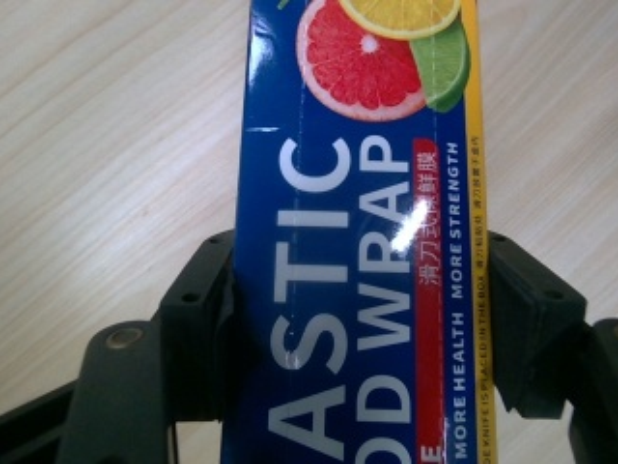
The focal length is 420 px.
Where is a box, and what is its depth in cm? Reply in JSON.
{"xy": [360, 252], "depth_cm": 8.6}
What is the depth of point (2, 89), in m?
0.193
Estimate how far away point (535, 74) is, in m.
0.228
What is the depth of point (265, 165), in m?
0.089
